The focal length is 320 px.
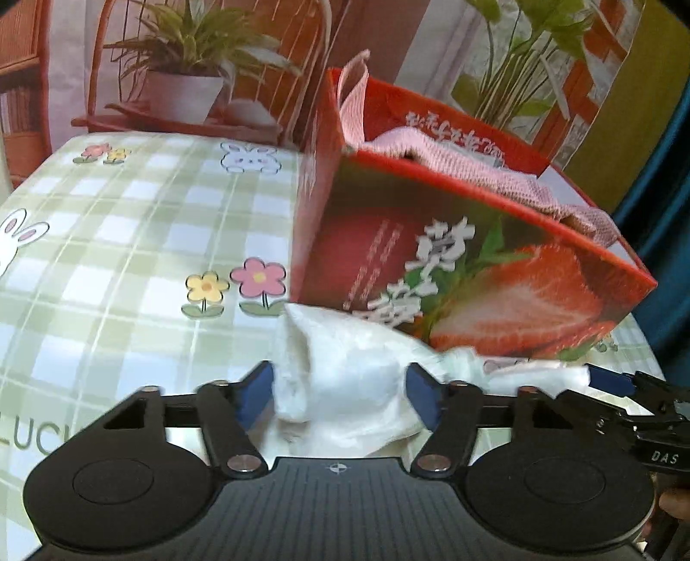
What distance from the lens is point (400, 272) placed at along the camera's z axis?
164 millimetres

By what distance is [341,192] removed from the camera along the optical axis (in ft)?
0.423

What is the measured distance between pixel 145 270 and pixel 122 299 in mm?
31

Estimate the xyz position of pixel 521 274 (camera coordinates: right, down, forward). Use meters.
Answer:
(0.106, -0.010, 0.166)

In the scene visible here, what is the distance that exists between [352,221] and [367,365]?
0.214 feet

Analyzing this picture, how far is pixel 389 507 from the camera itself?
0.048 meters

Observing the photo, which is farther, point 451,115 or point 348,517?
point 451,115

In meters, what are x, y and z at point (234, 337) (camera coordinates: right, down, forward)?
(-0.065, 0.029, 0.193)

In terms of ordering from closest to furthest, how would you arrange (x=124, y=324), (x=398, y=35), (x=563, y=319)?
1. (x=124, y=324)
2. (x=563, y=319)
3. (x=398, y=35)

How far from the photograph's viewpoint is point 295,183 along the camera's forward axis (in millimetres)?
334

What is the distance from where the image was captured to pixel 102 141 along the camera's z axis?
0.300 metres

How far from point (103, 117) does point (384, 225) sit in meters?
0.597

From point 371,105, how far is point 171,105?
35.0 centimetres

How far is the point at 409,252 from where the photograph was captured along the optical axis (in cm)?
15.4

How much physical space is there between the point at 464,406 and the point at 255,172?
0.319 metres

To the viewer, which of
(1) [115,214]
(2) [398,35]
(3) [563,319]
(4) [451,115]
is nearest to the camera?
(3) [563,319]

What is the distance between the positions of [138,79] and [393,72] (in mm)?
416

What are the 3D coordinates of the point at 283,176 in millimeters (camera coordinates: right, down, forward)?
(-61, -126, 336)

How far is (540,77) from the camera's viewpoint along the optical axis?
0.373 meters

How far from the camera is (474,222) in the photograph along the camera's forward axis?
0.461 ft

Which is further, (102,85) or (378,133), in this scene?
(102,85)

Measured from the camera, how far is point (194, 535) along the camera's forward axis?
0.038 metres

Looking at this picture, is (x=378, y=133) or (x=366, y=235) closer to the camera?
(x=366, y=235)
